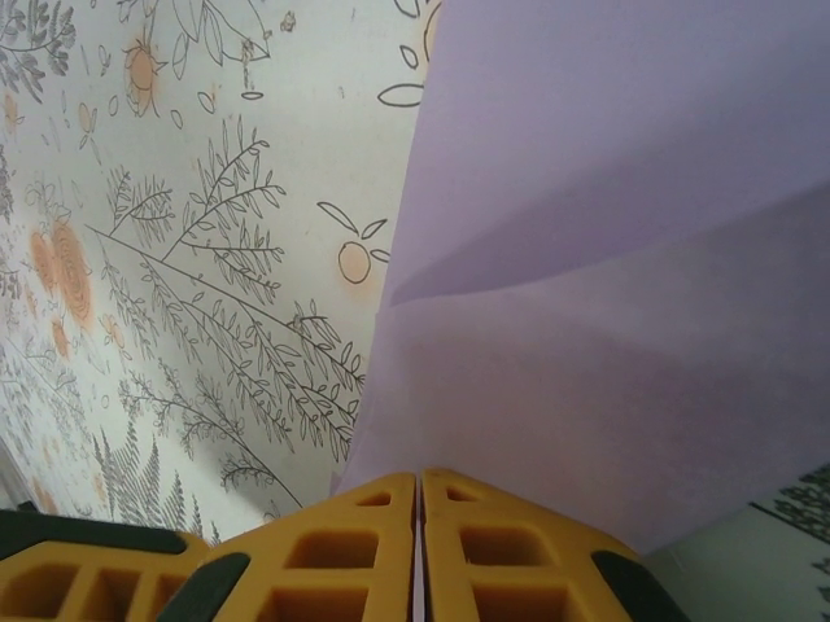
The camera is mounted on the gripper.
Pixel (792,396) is 0.0 in above the table.
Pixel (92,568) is 1.8 in above the table.
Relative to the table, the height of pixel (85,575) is 1.8 in.
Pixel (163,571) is 1.4 in above the table.
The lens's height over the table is 2.5 in.
